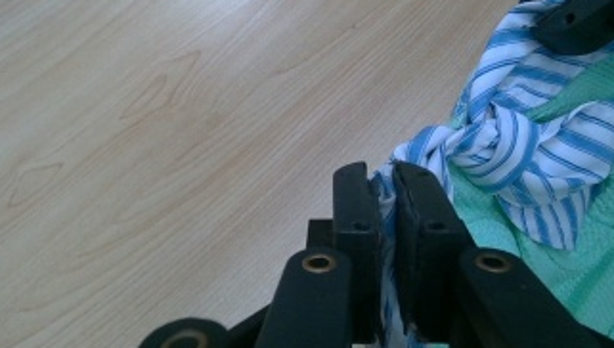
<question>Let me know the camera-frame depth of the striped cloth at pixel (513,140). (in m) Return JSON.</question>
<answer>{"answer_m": 0.124}</answer>
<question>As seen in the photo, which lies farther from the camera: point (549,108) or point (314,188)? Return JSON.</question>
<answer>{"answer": "point (314,188)"}</answer>
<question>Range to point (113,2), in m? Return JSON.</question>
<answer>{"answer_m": 0.282}</answer>
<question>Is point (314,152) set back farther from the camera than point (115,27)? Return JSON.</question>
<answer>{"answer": false}</answer>
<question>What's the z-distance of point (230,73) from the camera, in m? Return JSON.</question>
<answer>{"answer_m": 0.247}</answer>
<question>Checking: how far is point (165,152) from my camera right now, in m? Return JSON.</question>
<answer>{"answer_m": 0.227}</answer>
